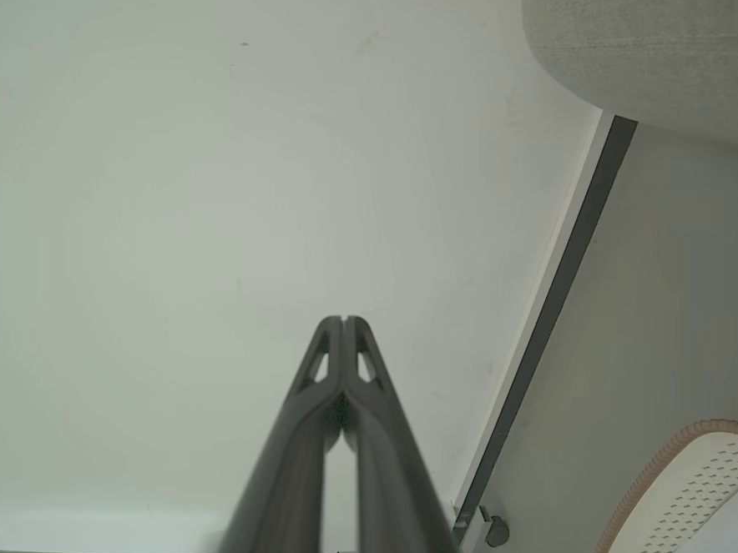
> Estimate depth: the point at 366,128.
I'd say 24.1 inches.
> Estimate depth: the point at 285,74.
I'd say 22.3 inches.
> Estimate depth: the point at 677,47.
I'd say 8.4 inches.
